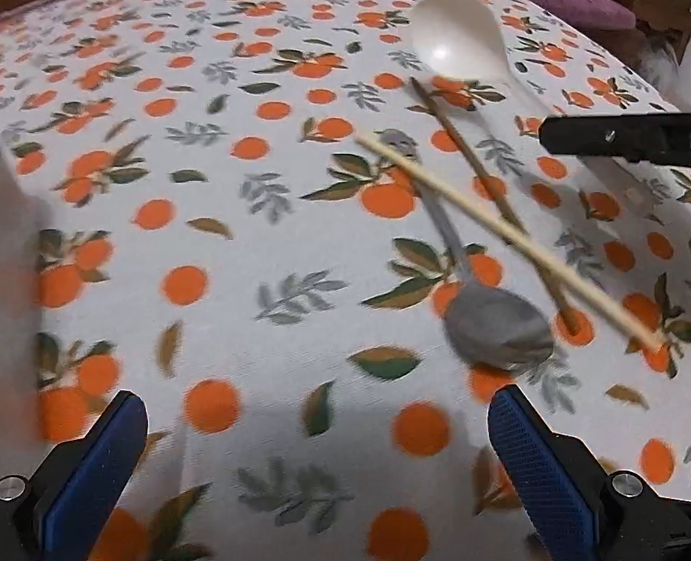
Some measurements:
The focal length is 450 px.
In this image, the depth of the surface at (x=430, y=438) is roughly 153 millimetres.
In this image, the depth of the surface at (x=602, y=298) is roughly 193 millimetres.
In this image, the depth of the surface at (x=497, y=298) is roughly 177 millimetres.
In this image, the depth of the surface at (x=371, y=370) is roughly 167 millimetres.
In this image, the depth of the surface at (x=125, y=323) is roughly 171 millimetres.
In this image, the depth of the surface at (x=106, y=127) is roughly 251 millimetres.
